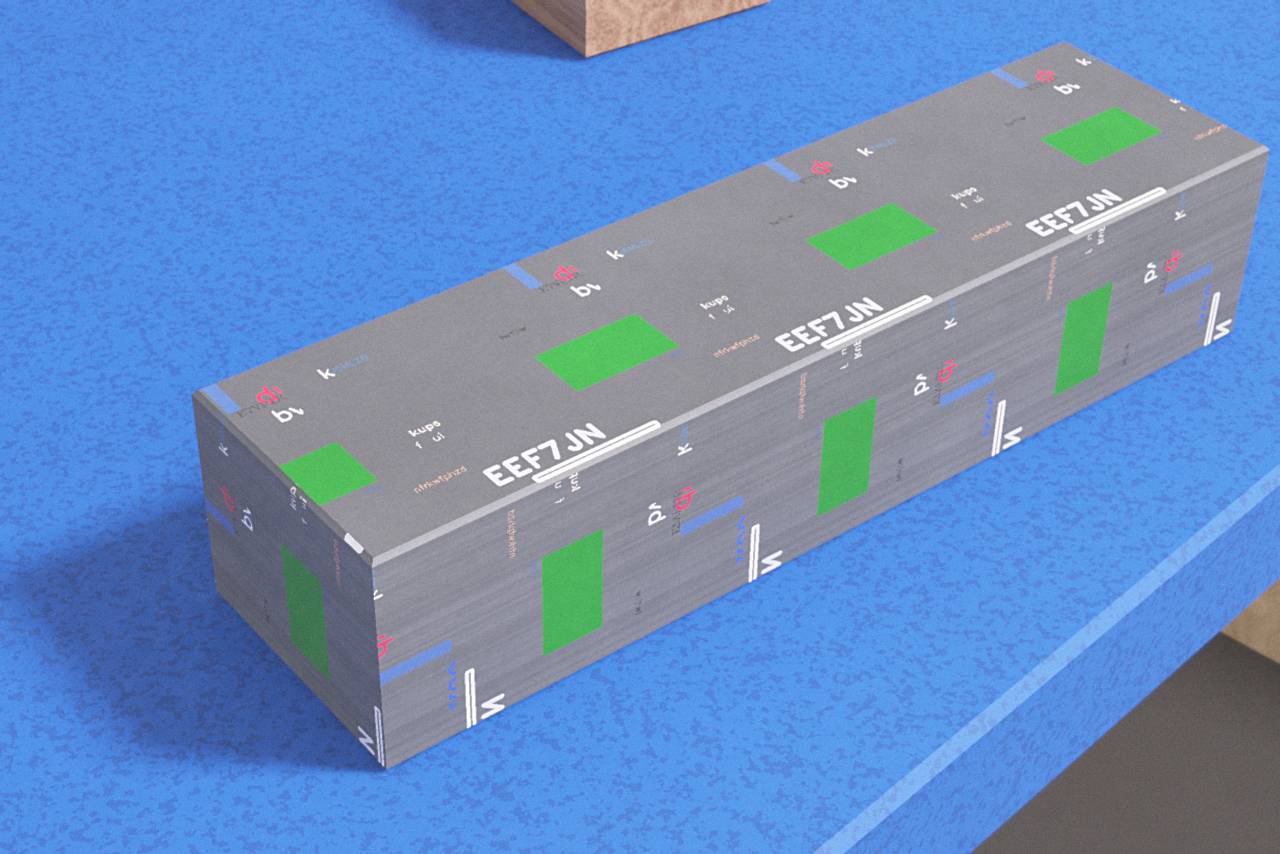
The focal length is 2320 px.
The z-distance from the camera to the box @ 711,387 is 33.7cm.
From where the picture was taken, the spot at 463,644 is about 32.5cm away.
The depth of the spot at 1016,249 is 36.8cm.
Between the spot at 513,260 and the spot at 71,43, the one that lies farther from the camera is the spot at 71,43.
